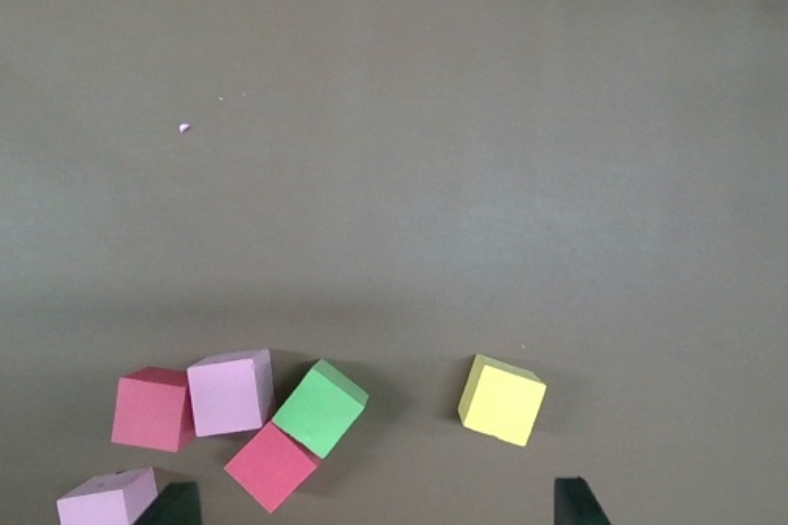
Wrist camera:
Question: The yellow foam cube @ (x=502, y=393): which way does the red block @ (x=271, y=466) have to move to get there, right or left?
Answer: Right.

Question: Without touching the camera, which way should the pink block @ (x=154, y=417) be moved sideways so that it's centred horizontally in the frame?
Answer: Right.

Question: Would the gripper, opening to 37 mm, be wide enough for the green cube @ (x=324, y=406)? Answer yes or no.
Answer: No.

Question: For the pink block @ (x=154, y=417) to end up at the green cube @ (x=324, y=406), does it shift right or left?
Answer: Right.

